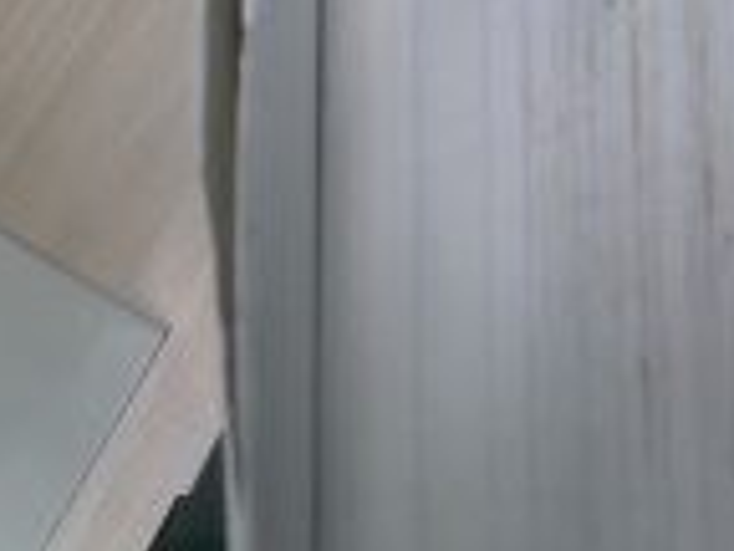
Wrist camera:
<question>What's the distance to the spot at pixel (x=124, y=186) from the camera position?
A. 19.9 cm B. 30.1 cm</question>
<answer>B</answer>
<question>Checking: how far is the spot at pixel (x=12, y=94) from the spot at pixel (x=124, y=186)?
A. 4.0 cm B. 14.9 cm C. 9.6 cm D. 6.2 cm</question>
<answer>A</answer>
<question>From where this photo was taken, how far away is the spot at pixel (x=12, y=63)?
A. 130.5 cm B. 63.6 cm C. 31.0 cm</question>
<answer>C</answer>
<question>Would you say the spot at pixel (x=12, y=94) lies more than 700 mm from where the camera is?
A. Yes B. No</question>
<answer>B</answer>
